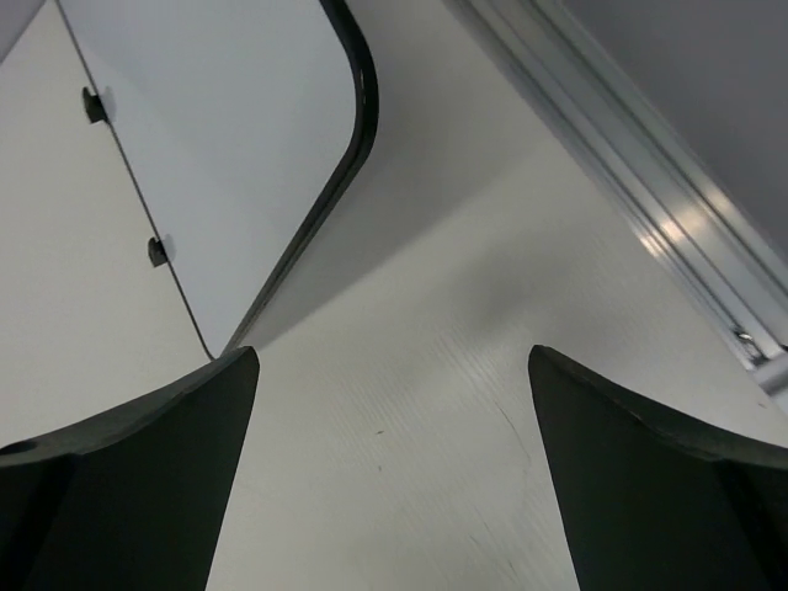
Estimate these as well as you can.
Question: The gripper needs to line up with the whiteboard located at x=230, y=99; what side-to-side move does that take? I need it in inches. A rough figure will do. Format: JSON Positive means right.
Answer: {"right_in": -3}

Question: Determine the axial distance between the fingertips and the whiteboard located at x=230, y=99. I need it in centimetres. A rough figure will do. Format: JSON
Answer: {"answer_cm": 12}

